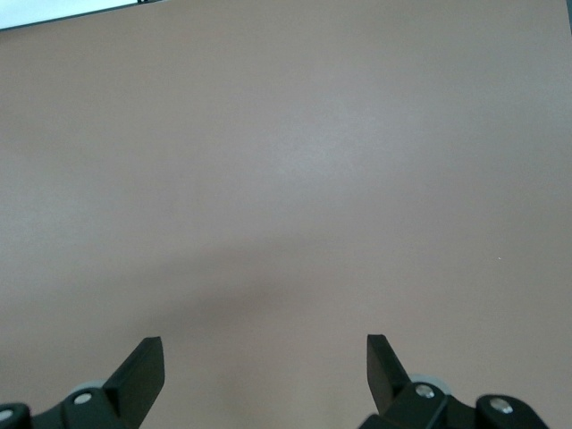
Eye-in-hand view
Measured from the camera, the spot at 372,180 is 63.5 cm away.
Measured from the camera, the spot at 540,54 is 61.8 cm away.
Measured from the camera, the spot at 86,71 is 61.9 cm away.
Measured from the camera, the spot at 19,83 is 62.0 cm away.
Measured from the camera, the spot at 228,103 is 62.4 cm away.
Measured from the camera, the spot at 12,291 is 64.9 cm away.
